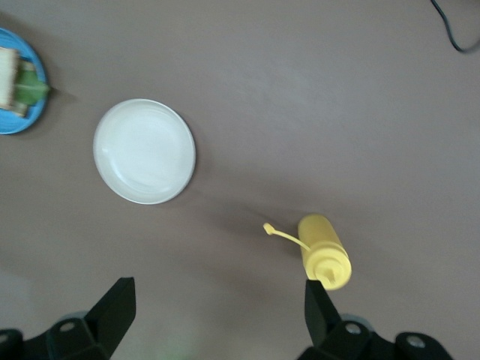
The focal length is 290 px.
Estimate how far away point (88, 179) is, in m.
0.599
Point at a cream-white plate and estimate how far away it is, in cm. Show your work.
Location: (144, 145)
Opposite edges: (144, 99), (144, 203)
Size in pixels = 203 - 99 = 104 px
Real size ≈ 19.9 cm
Distance = focal length × real size / size in pixels = 290 × 19.9 / 104 = 55.5 cm
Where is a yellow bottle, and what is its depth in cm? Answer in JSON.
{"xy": [327, 265], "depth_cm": 38.9}
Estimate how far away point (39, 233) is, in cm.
63.6
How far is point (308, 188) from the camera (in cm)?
54.5
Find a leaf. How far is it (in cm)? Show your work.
Location: (31, 90)
Opposite edges: (26, 104), (36, 73)
Size in pixels = √((36 - 26)² + (104 - 73)²) = 33 px
Real size ≈ 6.3 cm
Distance = focal length × real size / size in pixels = 290 × 6.3 / 33 = 55.4 cm
